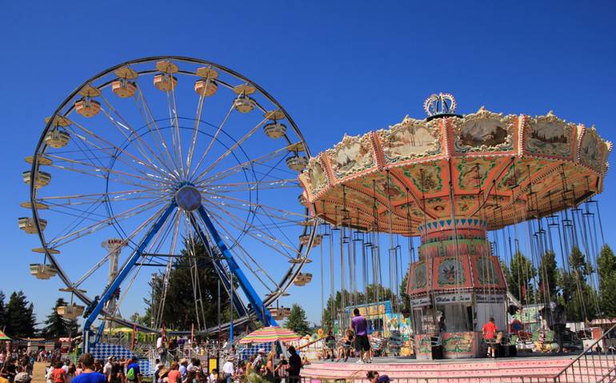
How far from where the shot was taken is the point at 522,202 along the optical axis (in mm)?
16078

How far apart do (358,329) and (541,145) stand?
5609mm

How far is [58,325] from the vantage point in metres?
52.8

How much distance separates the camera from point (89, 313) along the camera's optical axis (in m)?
22.5

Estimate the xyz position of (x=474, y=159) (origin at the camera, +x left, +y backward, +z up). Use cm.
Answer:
(-363, -1210, 70)

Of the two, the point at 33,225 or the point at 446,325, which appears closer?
the point at 446,325

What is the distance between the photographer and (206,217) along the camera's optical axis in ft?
79.3

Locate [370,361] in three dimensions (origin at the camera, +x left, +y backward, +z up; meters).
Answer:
(-1.32, -11.88, -3.64)

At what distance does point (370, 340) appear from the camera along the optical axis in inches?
647

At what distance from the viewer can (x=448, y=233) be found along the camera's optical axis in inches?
601

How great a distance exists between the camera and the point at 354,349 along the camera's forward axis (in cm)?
1567

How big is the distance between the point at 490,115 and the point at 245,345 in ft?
46.8

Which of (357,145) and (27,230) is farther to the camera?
(27,230)

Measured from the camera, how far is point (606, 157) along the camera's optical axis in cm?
1378

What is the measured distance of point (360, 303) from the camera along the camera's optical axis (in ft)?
145

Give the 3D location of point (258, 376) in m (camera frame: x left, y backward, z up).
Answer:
(0.91, -10.26, -3.41)

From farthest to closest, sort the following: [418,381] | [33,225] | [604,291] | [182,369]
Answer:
[604,291]
[33,225]
[182,369]
[418,381]

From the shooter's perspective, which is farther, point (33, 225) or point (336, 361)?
point (33, 225)

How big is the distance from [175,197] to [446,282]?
1289cm

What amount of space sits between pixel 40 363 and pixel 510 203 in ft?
60.9

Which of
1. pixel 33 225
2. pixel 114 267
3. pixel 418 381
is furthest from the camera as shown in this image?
pixel 114 267

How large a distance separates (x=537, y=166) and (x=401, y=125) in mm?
3578

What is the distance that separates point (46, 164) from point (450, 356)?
57.5 ft
